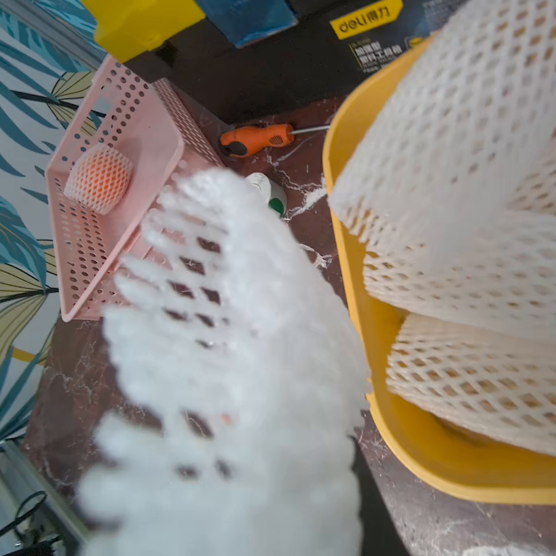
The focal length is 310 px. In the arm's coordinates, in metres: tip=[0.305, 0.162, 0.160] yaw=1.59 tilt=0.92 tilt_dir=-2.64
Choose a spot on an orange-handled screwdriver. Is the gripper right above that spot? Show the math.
Orange-handled screwdriver: at (247, 140)
Going straight down, the gripper lands at: (409, 422)
Offset right in the image ~ -0.165 m
Offset up in the image ~ 0.262 m
Image right, in the arm's axes = (cos(yaw), sin(yaw)) = (cos(1.59), sin(1.59)) = (-0.019, 1.000)
Image up, in the arm's axes = (-sin(yaw), cos(yaw)) = (-1.000, -0.019)
Move = offset right * image right + offset up * image up = -0.165 * (-0.019, 1.000) + 0.262 * (-1.000, -0.019) = (-0.259, -0.170) m
Target = tip + move = (0.305, 0.162) + (-0.259, -0.170) = (0.046, -0.008) m
Distance to move = sqrt((-0.259)**2 + (-0.170)**2) = 0.310 m
Lined up (within 0.02 m)? 0.310 >= 0.02, so no
